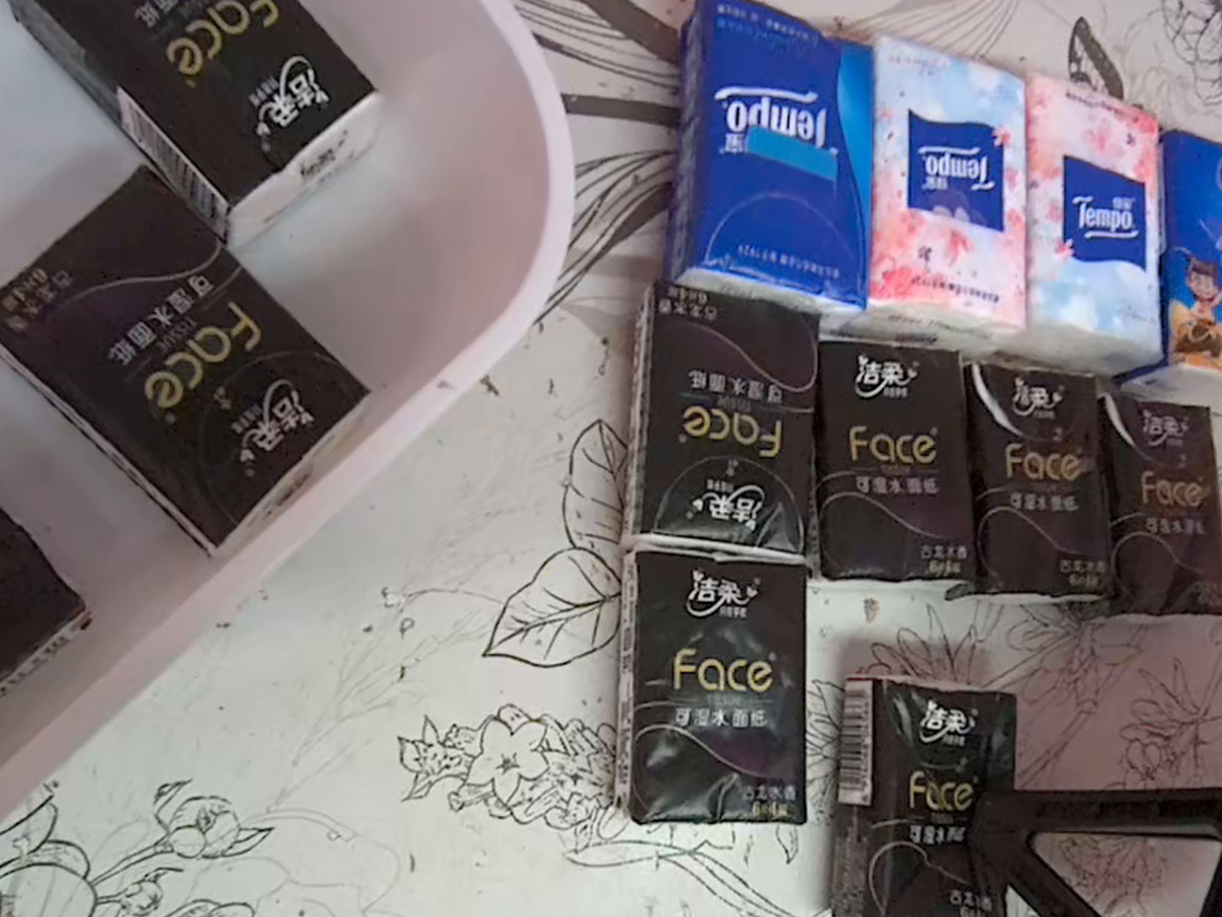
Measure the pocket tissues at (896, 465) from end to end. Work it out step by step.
Physical size ≈ 6.1 cm
Edge pixels: (895, 583), (898, 345)
Apparent size = √((898 − 895)² + (583 − 345)²) = 238 px
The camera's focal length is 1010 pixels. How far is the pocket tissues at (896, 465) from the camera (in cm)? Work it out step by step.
Depth = focal length × physical size / apparent size = 1010 × 6.1 / 238 = 25.9 cm
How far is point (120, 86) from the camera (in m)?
0.212
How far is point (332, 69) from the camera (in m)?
0.228
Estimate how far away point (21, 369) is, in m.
0.201
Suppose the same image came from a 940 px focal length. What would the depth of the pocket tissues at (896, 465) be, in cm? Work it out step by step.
Depth = focal length × physical size / apparent size = 940 × 6.1 / 238 = 24.1 cm
